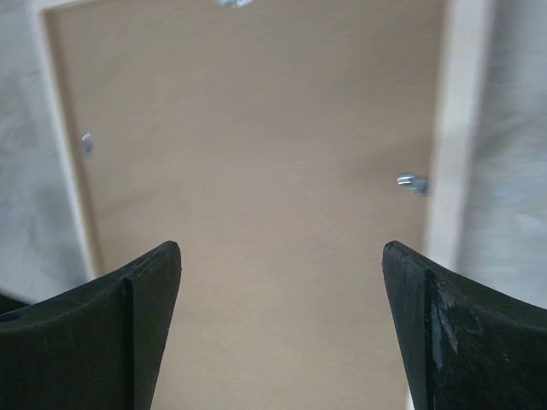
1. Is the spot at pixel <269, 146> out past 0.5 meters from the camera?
no
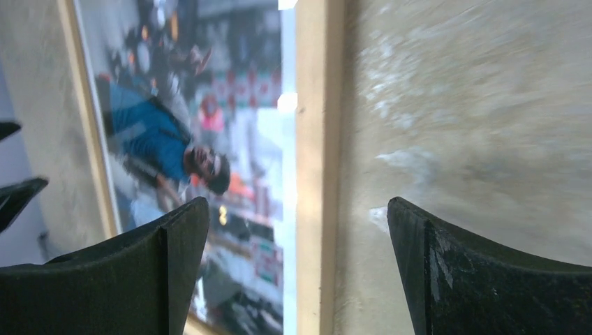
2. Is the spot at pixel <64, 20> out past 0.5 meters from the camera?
no
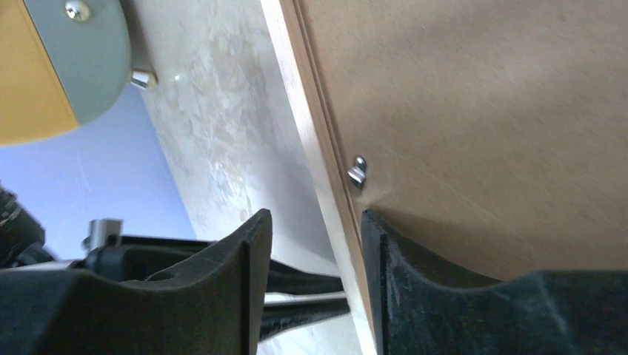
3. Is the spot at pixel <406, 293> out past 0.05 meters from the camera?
yes
